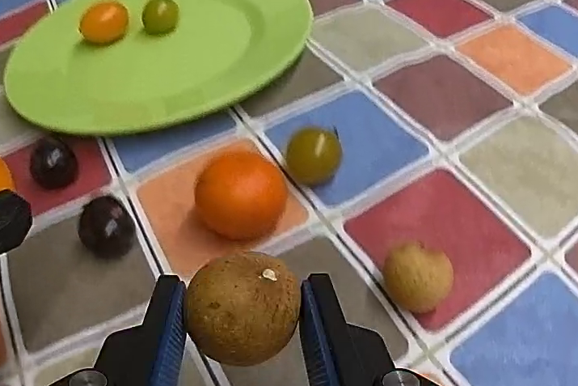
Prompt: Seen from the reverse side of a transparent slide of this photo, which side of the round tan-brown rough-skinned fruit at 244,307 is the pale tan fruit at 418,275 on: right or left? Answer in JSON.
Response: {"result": "left"}

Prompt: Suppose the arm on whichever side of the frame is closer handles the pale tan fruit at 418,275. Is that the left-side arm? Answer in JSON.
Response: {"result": "no"}

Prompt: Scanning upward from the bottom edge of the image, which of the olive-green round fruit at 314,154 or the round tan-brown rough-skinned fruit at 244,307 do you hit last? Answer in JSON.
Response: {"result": "the olive-green round fruit"}

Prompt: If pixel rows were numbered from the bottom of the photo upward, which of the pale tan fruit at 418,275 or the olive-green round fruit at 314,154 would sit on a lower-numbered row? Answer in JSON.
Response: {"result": "the pale tan fruit"}

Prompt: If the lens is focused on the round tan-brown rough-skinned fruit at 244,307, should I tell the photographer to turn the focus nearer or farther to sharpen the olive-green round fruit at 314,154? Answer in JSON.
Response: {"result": "farther"}

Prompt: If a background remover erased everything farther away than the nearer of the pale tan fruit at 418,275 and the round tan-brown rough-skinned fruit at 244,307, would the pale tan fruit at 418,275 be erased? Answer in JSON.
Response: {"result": "yes"}

